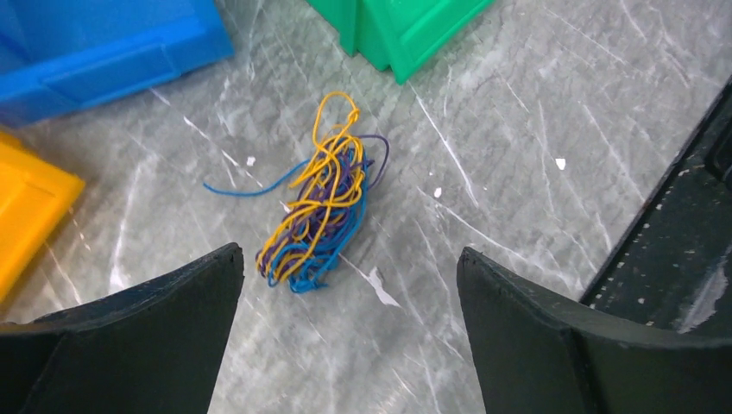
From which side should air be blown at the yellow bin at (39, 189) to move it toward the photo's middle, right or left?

left

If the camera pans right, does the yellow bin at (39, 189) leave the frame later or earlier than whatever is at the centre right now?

earlier

